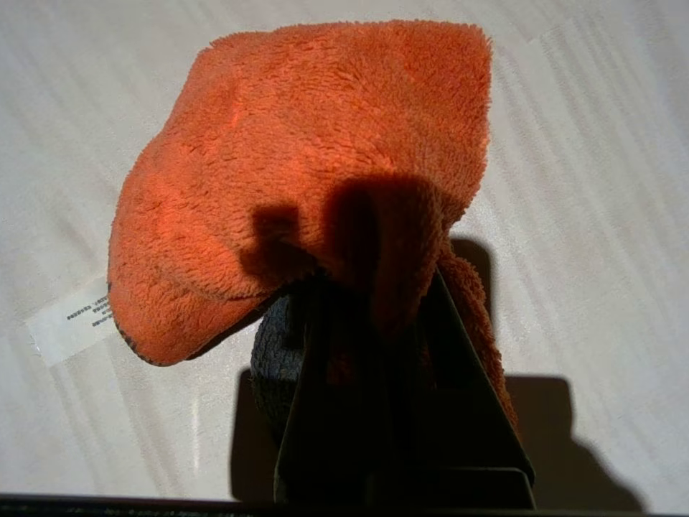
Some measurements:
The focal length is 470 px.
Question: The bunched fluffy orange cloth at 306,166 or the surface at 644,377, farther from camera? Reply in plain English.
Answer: Between the bunched fluffy orange cloth at 306,166 and the surface at 644,377, the object deeper in the scene is the surface at 644,377.

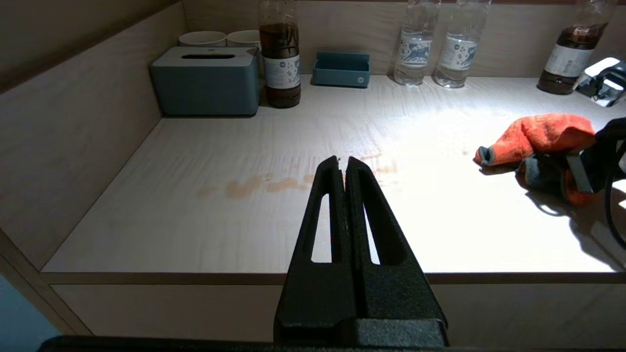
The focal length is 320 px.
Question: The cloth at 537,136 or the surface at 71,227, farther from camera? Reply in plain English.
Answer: Between the cloth at 537,136 and the surface at 71,227, the object deeper in the scene is the cloth at 537,136.

